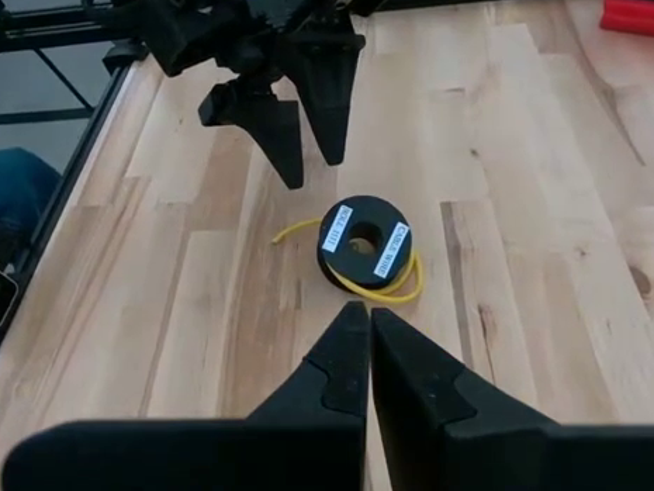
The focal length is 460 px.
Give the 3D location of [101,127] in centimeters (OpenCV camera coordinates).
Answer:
(-25.8, -13.5, 52.0)

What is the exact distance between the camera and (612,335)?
313mm

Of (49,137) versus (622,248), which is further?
(49,137)

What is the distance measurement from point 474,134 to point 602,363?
0.771ft

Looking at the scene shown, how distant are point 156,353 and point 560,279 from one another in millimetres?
311

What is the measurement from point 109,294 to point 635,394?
0.40 metres

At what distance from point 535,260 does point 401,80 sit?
25.7 centimetres

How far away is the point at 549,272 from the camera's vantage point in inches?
13.62

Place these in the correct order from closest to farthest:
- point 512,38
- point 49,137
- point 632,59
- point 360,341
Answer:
point 360,341 → point 632,59 → point 512,38 → point 49,137

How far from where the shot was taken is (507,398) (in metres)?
0.07

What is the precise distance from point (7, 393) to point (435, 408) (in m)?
0.39

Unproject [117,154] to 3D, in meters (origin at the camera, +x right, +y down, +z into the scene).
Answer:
(-0.225, -0.098, 0.488)

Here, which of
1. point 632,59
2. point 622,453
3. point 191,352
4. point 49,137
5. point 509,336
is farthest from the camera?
point 49,137

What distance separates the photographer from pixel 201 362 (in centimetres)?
33.8

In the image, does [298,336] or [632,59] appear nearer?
[298,336]

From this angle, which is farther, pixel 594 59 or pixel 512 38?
pixel 512 38

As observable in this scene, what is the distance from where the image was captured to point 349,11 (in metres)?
0.29

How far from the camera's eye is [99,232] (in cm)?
42.5

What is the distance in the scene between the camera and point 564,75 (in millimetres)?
475

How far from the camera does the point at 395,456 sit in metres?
0.08

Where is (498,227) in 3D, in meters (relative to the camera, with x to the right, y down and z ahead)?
(0.141, -0.015, 0.375)

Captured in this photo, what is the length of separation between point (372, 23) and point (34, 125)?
178.8 cm

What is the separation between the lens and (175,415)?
1.038ft
